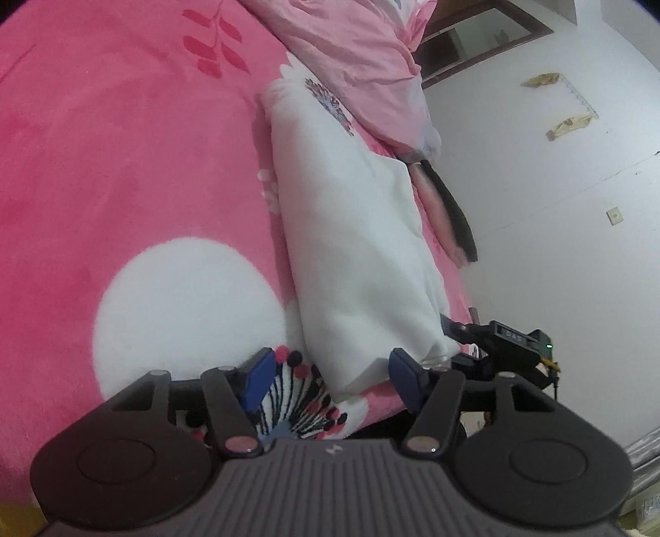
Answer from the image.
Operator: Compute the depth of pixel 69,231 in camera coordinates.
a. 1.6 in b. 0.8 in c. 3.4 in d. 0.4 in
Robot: c
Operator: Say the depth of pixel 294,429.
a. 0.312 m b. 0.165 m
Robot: b
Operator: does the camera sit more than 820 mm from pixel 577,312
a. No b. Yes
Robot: b
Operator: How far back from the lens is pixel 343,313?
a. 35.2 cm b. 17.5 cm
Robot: b
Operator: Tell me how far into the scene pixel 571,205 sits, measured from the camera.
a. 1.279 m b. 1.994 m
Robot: a
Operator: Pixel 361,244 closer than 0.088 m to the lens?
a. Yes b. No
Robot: b
